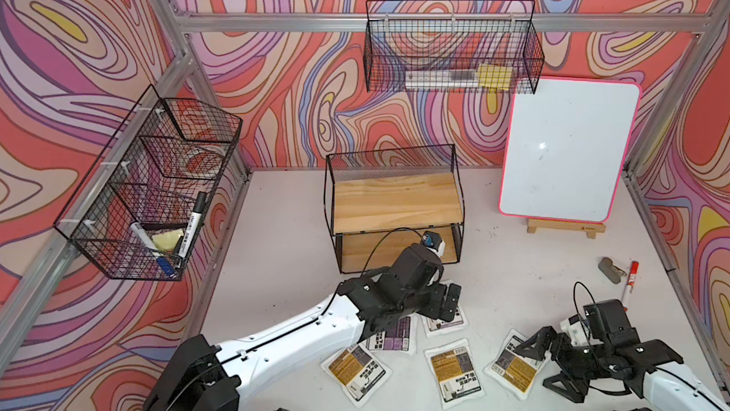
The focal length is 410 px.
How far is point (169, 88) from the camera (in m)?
0.863
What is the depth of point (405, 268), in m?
0.616
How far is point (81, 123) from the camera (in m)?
0.673
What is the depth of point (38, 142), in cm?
59.8
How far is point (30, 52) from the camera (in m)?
0.582
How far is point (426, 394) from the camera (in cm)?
82.6
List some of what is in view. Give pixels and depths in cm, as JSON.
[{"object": "grey whiteboard eraser", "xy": [606, 264], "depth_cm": 100.1}, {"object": "small wooden easel", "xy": [590, 229], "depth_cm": 103.0}, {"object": "clear tube in back basket", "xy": [422, 78], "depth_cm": 83.1}, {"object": "pink-framed whiteboard", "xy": [568, 141], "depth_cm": 95.8}]
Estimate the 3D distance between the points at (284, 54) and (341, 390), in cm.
78.0
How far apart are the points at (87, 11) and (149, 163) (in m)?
0.268
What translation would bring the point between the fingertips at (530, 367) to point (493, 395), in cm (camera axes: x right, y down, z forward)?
-7.2, 5.9, 0.8
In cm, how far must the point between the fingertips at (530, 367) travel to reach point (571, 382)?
9.9
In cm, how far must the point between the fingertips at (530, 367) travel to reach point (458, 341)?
15.8
